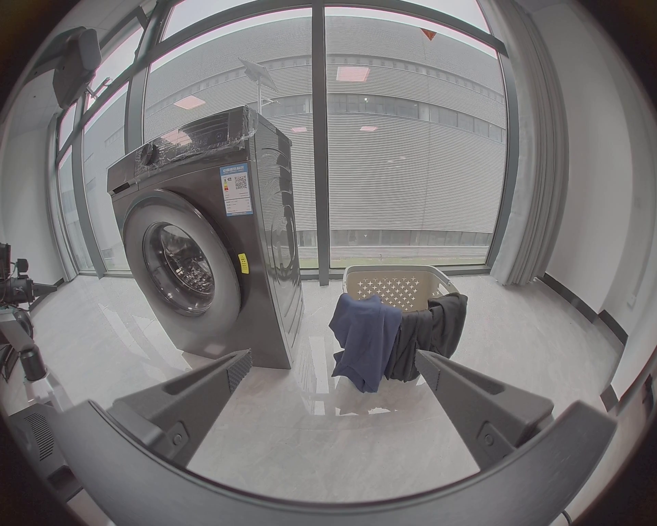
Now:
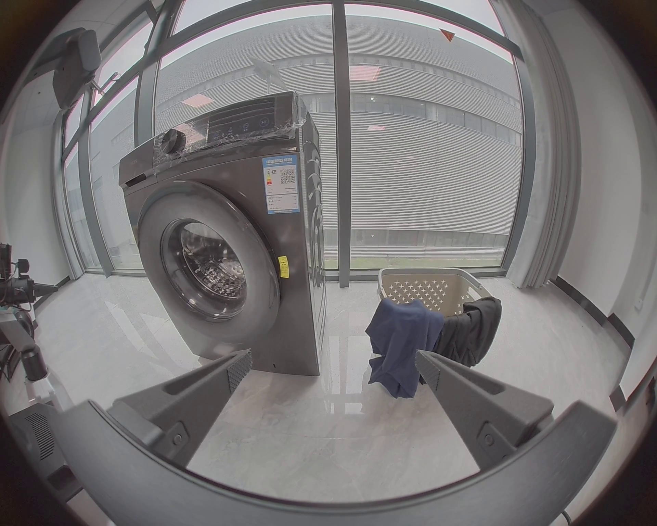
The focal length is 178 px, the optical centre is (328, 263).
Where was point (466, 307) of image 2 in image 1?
[430, 303]
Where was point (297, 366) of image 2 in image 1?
[269, 359]
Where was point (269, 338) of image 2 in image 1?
[239, 331]
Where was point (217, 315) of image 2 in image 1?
[190, 309]
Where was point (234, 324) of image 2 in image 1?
[206, 317]
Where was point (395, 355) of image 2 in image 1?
[353, 349]
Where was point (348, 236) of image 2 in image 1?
[327, 236]
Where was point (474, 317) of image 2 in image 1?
[436, 313]
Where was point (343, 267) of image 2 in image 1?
[322, 266]
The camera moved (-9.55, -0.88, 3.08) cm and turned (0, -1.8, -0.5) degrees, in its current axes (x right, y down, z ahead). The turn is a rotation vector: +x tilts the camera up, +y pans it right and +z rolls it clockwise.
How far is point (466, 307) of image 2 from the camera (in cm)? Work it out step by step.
Same point in image 1: (430, 303)
Lens distortion: too large to triangulate
Depth by eye ≈ 45.2 cm
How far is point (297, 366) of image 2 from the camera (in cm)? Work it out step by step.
Same point in image 1: (269, 359)
Lens distortion: too large to triangulate
Depth by eye ≈ 57.3 cm
